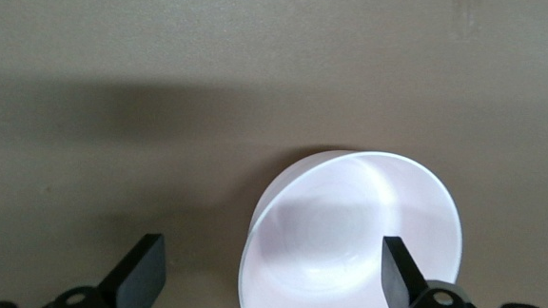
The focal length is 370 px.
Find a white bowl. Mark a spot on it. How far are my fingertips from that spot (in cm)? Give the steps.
Where the fingertips would meet: pixel (274, 243), depth ≈ 16.4 cm
White bowl: pixel (310, 265), depth ≈ 21.9 cm
Forward = object depth - fingertip depth = 21.9 - 16.4 = 5.5 cm
Right of the fingertips ≈ 1.8 cm
Down from the fingertips ≈ 3.4 cm
Distance = √(forward² + right² + down²) = √(5.5² + 1.8² + 3.4²) = 6.7 cm
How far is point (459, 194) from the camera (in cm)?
24.6
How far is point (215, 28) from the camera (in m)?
0.188
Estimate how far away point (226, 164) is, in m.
0.200
